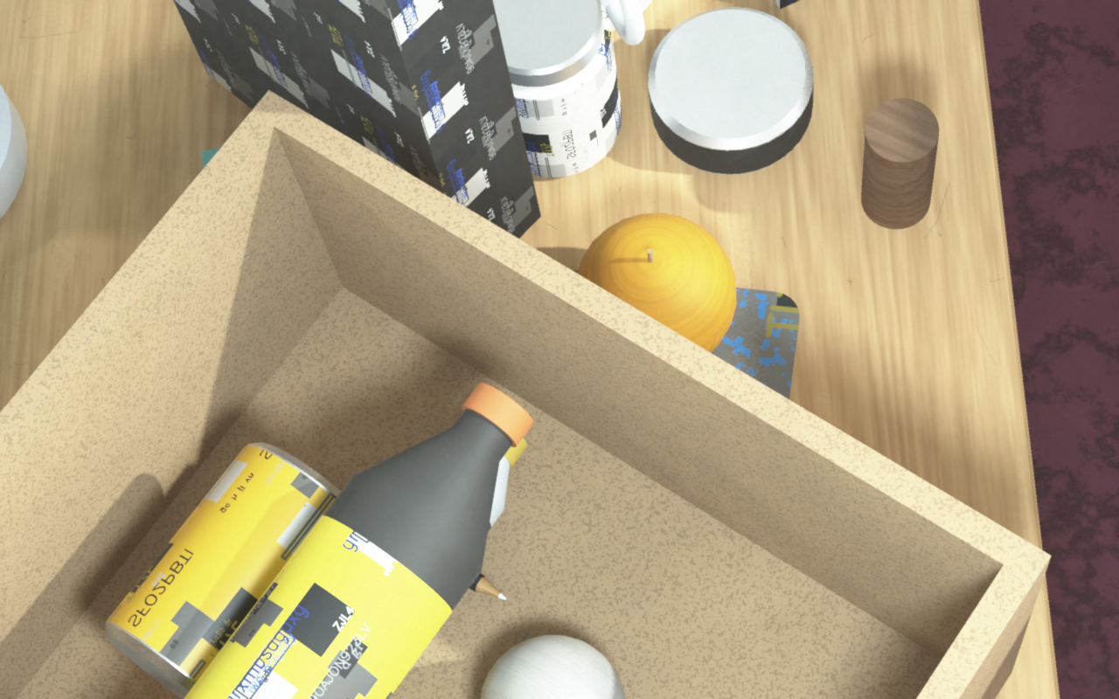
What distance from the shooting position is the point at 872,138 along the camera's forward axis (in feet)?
3.500

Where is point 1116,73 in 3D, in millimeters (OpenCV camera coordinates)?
(509, -252, 2012)

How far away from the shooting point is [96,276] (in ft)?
3.799

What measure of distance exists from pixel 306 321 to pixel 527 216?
0.125 meters

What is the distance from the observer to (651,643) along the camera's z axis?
104.4 centimetres

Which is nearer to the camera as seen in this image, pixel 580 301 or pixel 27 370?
pixel 580 301

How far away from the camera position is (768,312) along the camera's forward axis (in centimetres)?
111.1

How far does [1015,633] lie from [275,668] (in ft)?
1.011

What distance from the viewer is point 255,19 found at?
1.049m

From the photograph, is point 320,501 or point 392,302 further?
point 392,302

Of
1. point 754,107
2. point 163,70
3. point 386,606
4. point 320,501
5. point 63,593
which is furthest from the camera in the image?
point 163,70

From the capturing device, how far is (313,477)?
38.61 inches

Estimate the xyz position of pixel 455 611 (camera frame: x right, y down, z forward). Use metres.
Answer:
(-0.050, 0.126, 1.060)

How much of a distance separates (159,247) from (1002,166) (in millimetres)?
1176

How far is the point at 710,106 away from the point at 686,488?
0.668 ft

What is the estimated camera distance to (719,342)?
1.074 meters

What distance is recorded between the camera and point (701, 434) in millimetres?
972

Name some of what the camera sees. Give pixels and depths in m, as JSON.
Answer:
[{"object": "can", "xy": [731, 90], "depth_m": 1.127}, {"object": "bottle", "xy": [375, 570], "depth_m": 0.919}]
